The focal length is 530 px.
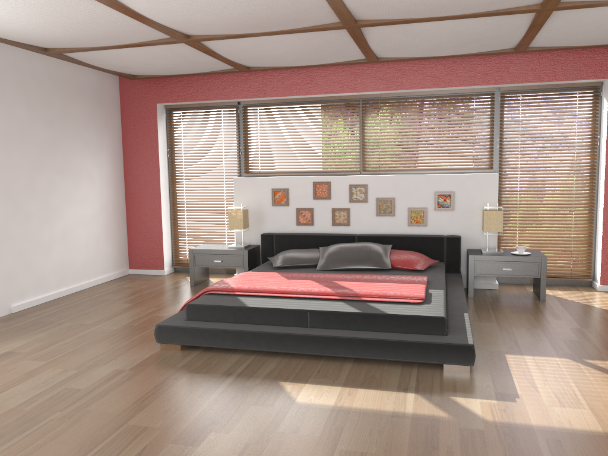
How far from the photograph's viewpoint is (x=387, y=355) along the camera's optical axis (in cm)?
335

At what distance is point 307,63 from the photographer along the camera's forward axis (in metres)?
5.37

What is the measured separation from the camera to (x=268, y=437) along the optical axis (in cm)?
251

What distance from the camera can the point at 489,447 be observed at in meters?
2.39

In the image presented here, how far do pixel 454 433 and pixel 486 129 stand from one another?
156 inches

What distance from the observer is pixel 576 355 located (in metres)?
3.52

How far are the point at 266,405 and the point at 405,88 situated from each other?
3.90 m

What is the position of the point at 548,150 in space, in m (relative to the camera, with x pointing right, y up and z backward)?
(2.54, 0.81, -5.48)

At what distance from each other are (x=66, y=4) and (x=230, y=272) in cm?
380

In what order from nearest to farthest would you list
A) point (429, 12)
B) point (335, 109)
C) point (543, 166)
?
1. point (429, 12)
2. point (543, 166)
3. point (335, 109)

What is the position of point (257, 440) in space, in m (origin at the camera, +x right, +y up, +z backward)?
(-0.22, -1.00, -2.48)

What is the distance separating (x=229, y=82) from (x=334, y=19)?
2407mm

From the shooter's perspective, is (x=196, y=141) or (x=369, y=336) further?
(x=196, y=141)

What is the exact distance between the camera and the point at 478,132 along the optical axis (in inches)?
221

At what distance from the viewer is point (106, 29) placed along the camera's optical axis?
3928mm

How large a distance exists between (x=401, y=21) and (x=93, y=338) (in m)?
3.38

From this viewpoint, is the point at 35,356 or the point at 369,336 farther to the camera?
the point at 35,356

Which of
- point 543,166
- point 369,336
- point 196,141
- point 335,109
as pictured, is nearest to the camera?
point 369,336

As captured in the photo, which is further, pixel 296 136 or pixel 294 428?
pixel 296 136

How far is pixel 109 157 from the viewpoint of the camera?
6286 millimetres

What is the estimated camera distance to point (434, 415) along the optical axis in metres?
2.71

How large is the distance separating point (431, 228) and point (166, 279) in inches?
123

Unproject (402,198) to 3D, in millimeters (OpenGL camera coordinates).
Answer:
(1059, 315, -5639)
